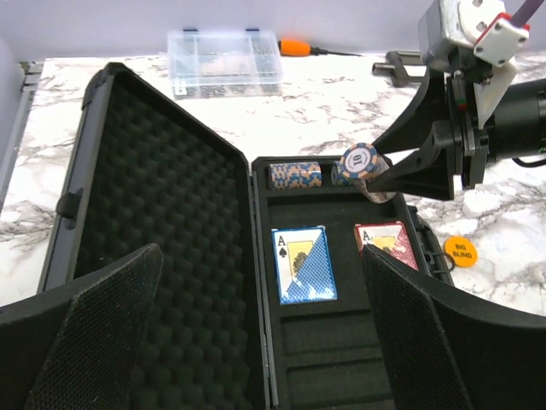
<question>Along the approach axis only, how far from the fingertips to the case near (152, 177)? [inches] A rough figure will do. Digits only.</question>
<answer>6</answer>
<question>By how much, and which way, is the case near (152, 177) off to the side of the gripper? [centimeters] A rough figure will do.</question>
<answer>left by 12</answer>
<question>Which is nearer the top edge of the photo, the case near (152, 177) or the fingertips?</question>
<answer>the case near (152, 177)</answer>
